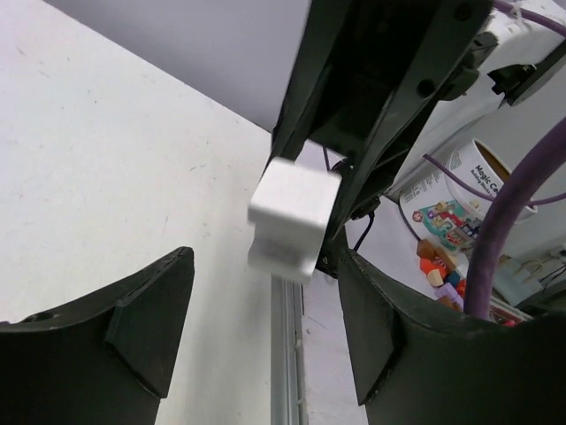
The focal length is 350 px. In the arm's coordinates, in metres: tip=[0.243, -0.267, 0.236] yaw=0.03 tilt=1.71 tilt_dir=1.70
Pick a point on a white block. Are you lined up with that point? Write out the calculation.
White block: at (292, 203)
Spot straight below the gripper: (263, 254)
Error right in the image ≈ -0.006 m (measured parallel to the ground, though from here the point appears right of the landing spot)
Error up in the image ≈ 0.002 m
Image right, in the arm's axes = (cos(yaw), sin(yaw)) = (cos(0.03), sin(0.03)) = (1.000, 0.030)
Image up, in the arm's axes = (-sin(yaw), cos(yaw)) = (-0.030, 1.000)
Move = error right × image right + error up × image up = -0.006 × (1.000, 0.030) + 0.002 × (-0.030, 1.000) = (-0.006, 0.002) m
Target = tip + move = (0.243, -0.267) + (-0.006, 0.002) = (0.237, -0.265) m
Length of the move = √((-0.006)² + 0.002²) = 0.006 m
Lined up (within 0.02 m)? 0.006 < 0.02, so yes
